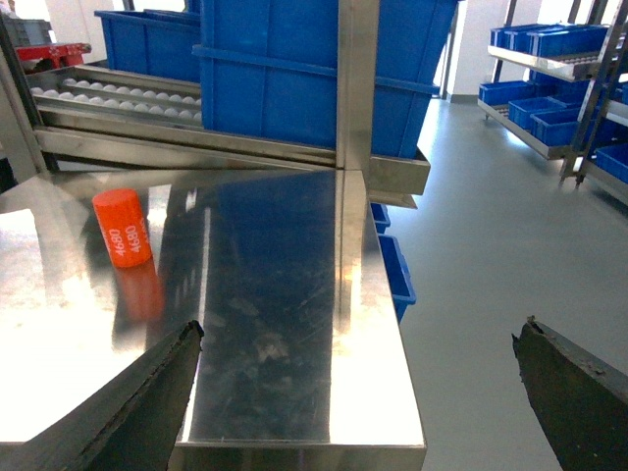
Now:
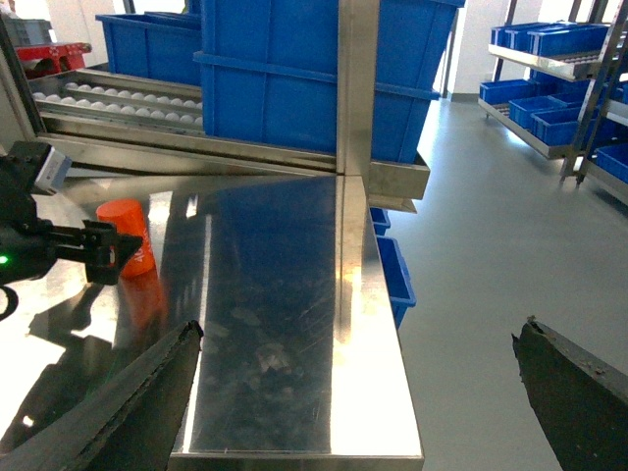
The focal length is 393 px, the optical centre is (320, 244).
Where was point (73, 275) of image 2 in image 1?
[68, 266]
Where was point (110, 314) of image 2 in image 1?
[105, 304]
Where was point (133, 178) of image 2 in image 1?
[132, 172]
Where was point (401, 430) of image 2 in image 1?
[403, 419]
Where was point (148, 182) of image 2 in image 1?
[147, 175]
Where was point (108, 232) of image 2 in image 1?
moved
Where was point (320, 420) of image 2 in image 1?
[319, 409]
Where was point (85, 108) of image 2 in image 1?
[83, 103]
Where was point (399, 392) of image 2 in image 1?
[401, 382]
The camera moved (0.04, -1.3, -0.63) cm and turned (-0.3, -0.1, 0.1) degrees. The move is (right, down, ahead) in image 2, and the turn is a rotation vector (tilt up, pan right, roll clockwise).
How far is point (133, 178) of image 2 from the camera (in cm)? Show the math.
Same point in image 1: (132, 172)
Lens distortion: small
With the camera's turn undone = (132, 172) rotated by (0.3, 0.1, -0.1) degrees = (133, 170)
Parallax in y = 170 - 178 = -8 px, too small to triangulate
Depth by eye ≈ 74.8 cm
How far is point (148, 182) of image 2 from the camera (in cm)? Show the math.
Same point in image 1: (147, 175)
Lens distortion: small
With the camera's turn undone = (147, 175) rotated by (0.3, 0.1, -0.1) degrees = (148, 173)
Parallax in y = 173 - 182 = -9 px, too small to triangulate
Depth by eye ≈ 73.3 cm
